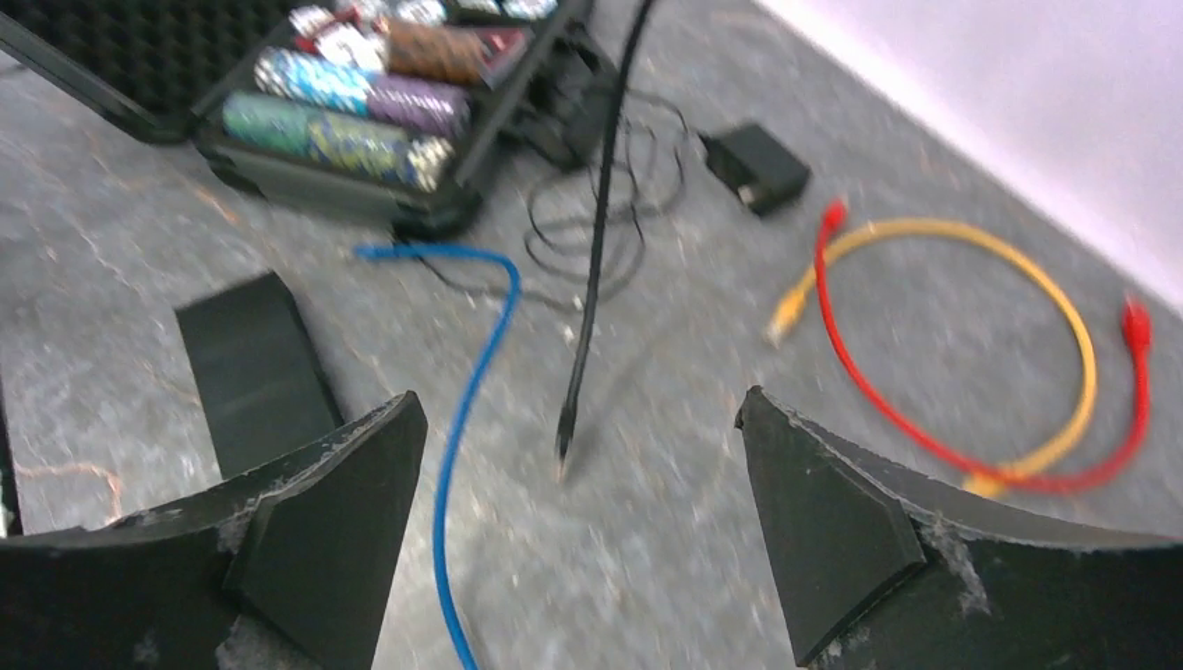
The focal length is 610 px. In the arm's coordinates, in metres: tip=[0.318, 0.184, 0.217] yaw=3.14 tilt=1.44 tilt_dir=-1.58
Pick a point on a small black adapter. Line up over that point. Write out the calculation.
Small black adapter: at (754, 165)
Where the gripper would land: (578, 570)
Error right in the picture ≈ 0.130 m
Error up in the picture ≈ 0.280 m
Picture right, in the arm's axes = (cos(yaw), sin(yaw)) = (cos(3.14), sin(3.14)) = (-1.000, 0.002)
Picture up, in the arm's axes = (-sin(yaw), cos(yaw)) = (-0.002, -1.000)
Move = error right × picture right + error up × picture up = 0.130 × (-1.000, 0.002) + 0.280 × (-0.002, -1.000) = (-0.131, -0.280) m
Goal = tip + move = (0.318, 0.184) + (-0.131, -0.280) = (0.187, -0.096) m
Length of the move = √((-0.131)² + (-0.280)²) = 0.309 m
Lined up already (within 0.02 m)? 0.309 ≥ 0.02, so no
